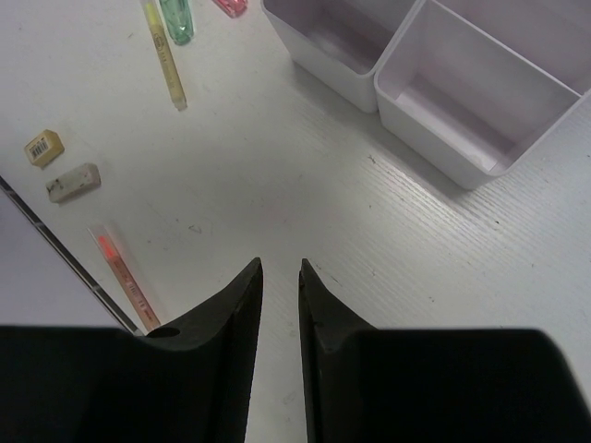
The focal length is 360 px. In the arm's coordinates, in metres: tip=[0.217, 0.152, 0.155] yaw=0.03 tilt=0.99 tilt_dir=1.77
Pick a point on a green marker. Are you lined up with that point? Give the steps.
Green marker: pixel (175, 18)
Going straight down, the gripper lands at: (334, 261)
Gap right in the image ≈ -0.141 m
Gap up in the image ≈ 0.218 m
Image right, in the arm's axes = (cos(yaw), sin(yaw)) = (cos(0.03), sin(0.03)) = (1.000, 0.030)
Image up, in the arm's axes = (-sin(yaw), cos(yaw)) = (-0.030, 1.000)
Move = gap right · image right + gap up · image up = -0.141 · (1.000, 0.030) + 0.218 · (-0.030, 1.000) = (-0.148, 0.214) m
New position = tip + move = (0.217, 0.152) + (-0.148, 0.214) = (0.069, 0.366) m
Distance to move = √((-0.148)² + 0.214²) = 0.260 m
Lined up (within 0.02 m)? 0.260 ≥ 0.02, so no
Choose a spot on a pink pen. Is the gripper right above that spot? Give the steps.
Pink pen: pixel (125, 272)
Going straight down, the gripper lands at: (334, 261)
Gap right in the image ≈ -0.194 m
Gap up in the image ≈ -0.012 m
Image right, in the arm's axes = (cos(yaw), sin(yaw)) = (cos(0.03), sin(0.03)) = (1.000, 0.030)
Image up, in the arm's axes = (-sin(yaw), cos(yaw)) = (-0.030, 1.000)
Move = gap right · image right + gap up · image up = -0.194 · (1.000, 0.030) + (-0.012) · (-0.030, 1.000) = (-0.194, -0.018) m
New position = tip + move = (0.217, 0.152) + (-0.194, -0.018) = (0.023, 0.134) m
Distance to move = √((-0.194)² + (-0.018)²) = 0.195 m
Lined up (within 0.02 m)? 0.195 ≥ 0.02, so no
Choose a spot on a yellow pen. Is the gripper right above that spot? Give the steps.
Yellow pen: pixel (165, 61)
Going straight down, the gripper lands at: (334, 261)
Gap right in the image ≈ -0.151 m
Gap up in the image ≈ 0.180 m
Image right, in the arm's axes = (cos(yaw), sin(yaw)) = (cos(0.03), sin(0.03)) = (1.000, 0.030)
Image up, in the arm's axes = (-sin(yaw), cos(yaw)) = (-0.030, 1.000)
Move = gap right · image right + gap up · image up = -0.151 · (1.000, 0.030) + 0.180 · (-0.030, 1.000) = (-0.156, 0.175) m
New position = tip + move = (0.217, 0.152) + (-0.156, 0.175) = (0.061, 0.327) m
Distance to move = √((-0.156)² + 0.175²) = 0.234 m
Lined up (within 0.02 m)? 0.234 ≥ 0.02, so no
